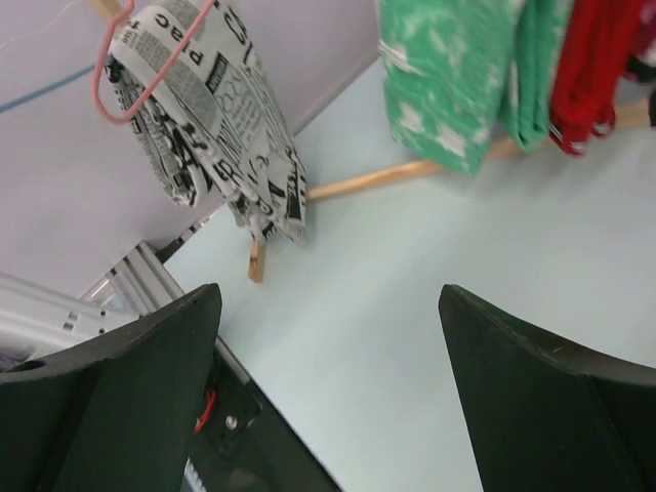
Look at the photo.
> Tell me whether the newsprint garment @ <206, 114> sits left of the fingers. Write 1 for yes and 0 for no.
1
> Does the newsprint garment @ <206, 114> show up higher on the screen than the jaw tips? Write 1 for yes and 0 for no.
1
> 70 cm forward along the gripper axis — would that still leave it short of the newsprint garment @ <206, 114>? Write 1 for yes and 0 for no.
0
